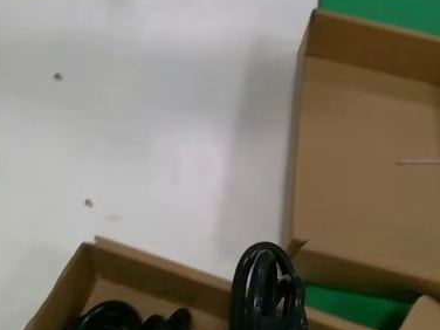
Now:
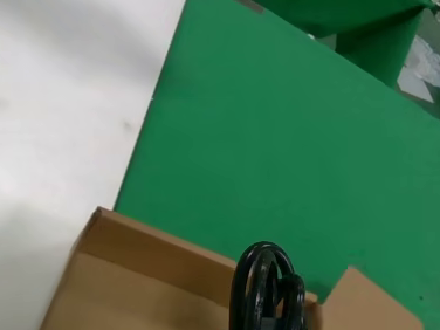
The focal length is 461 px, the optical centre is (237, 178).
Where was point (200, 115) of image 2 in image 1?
out of view
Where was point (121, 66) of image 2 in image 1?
out of view
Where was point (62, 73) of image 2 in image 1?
out of view
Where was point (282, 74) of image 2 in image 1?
out of view
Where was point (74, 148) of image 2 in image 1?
out of view
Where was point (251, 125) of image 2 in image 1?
out of view
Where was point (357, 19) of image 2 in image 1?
out of view
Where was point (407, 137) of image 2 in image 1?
out of view
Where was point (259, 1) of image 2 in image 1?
out of view
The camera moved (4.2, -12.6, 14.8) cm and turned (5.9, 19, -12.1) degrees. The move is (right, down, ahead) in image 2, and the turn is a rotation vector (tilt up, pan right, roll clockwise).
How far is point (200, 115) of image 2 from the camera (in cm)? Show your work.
Match in image 1: out of view, so can't triangulate
Depth by eye ≈ 46.4 cm
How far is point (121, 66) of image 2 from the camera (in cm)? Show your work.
Match in image 1: out of view, so can't triangulate
Depth by eye ≈ 44.3 cm
